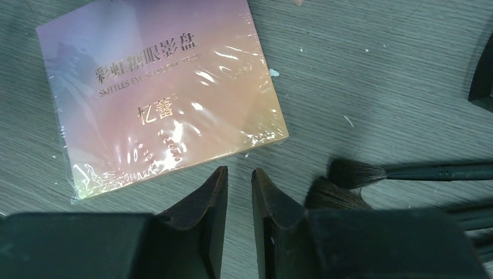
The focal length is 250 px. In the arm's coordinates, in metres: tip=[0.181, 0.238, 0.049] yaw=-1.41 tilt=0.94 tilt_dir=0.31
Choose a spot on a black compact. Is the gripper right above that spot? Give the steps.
Black compact: at (479, 98)
Going straight down, the gripper lands at: (249, 169)
Gap right in the picture ≈ 0.147 m
Gap up in the picture ≈ 0.046 m
Picture right, in the arm's axes = (cos(yaw), sin(yaw)) = (cos(-1.41), sin(-1.41)) = (0.160, -0.987)
Picture up, in the arm's axes = (-sin(yaw), cos(yaw)) = (0.987, 0.160)
Move = gap right × picture right + gap up × picture up = 0.147 × (0.160, -0.987) + 0.046 × (0.987, 0.160) = (0.069, -0.138) m
Goal = tip + move = (0.181, 0.238) + (0.069, -0.138) = (0.250, 0.100) m
Distance to move = √(0.069² + (-0.138)²) = 0.154 m
Lined up (within 0.02 m)? 0.154 ≥ 0.02, so no
